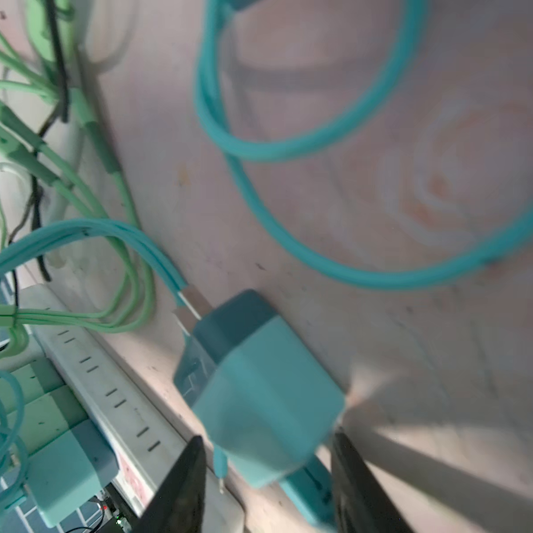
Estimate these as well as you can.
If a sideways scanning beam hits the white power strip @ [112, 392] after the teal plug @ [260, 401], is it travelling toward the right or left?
left

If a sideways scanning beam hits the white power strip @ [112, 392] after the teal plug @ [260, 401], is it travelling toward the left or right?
left

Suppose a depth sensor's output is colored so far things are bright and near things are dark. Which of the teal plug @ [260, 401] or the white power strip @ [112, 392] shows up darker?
the teal plug

